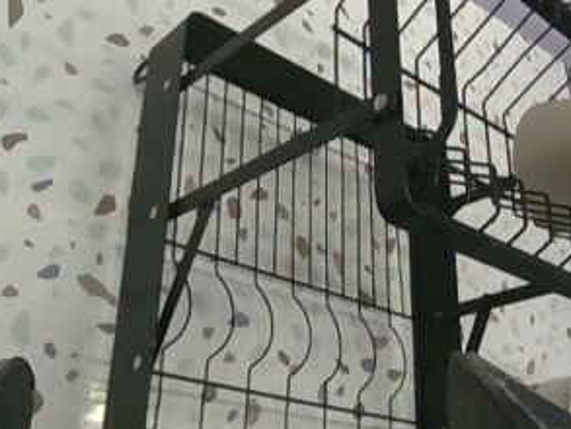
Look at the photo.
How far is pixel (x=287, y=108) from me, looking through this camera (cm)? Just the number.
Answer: 62.9
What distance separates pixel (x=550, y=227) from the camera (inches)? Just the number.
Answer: 19.0
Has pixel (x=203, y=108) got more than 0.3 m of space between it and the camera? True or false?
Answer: True.
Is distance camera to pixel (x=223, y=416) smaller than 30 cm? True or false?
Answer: False.
